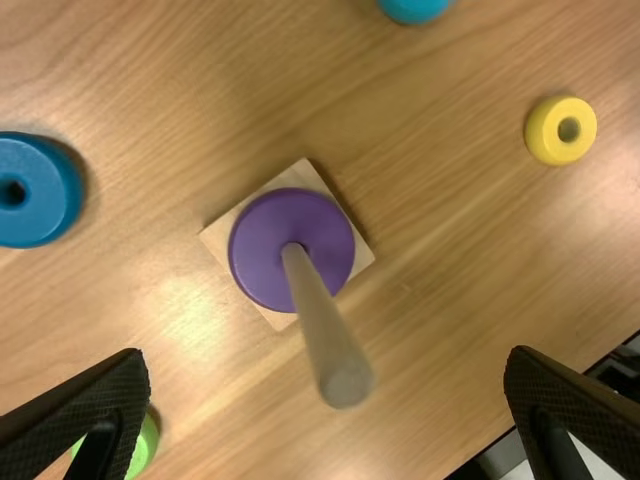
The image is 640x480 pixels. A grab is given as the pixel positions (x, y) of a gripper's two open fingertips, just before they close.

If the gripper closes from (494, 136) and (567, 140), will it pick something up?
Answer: No

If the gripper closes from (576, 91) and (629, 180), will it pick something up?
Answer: No

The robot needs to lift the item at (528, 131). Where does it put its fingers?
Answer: [[551, 82], [552, 179]]

